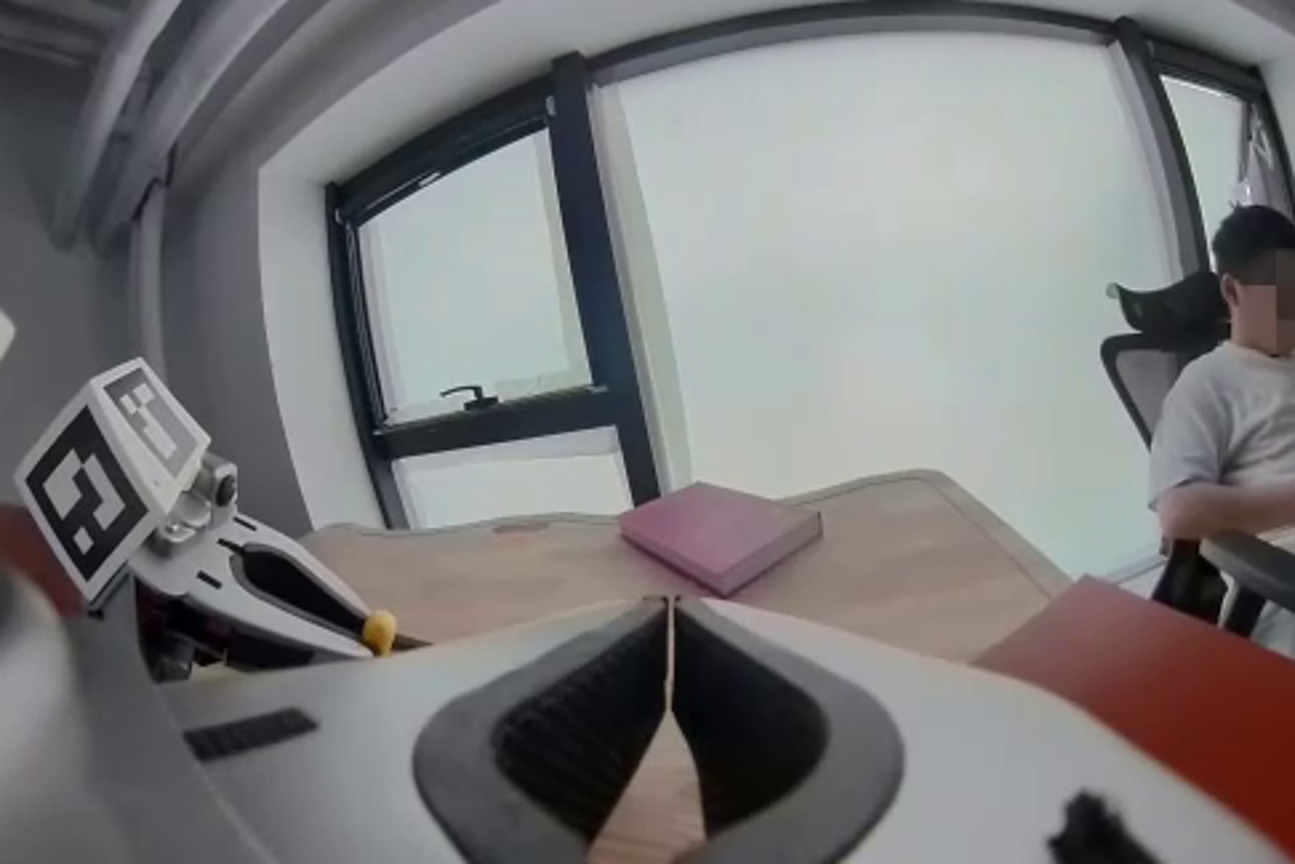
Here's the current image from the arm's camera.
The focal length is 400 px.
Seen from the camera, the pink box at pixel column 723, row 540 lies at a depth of seventeen inches.
